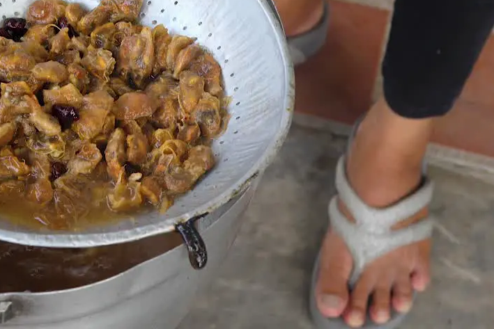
Query: How far should the jaws open to grab the white flip-flop seen at [371, 236]? Use inches. Leave out the unit.
Result: 3.8
Query: Estimate how far from the lens the food in strainer seen at [72, 114] is. Use inches. Leave out the unit.
Result: 34.5
Query: Which is closer to where the photo was taken from, the white flip-flop seen at [371, 236] or the cooked meat piece seen at [111, 11]?
Result: cooked meat piece
